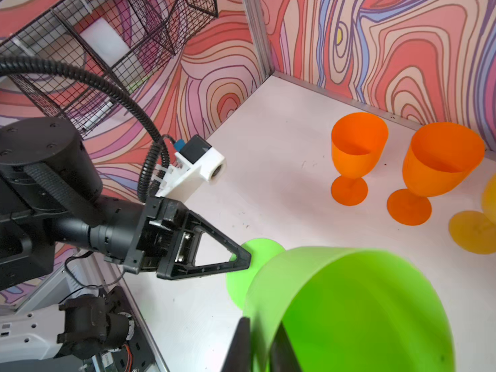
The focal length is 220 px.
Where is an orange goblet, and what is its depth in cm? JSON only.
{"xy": [359, 132], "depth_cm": 38.8}
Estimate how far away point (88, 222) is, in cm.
20.7
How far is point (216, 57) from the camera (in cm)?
65.9
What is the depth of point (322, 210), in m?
0.49
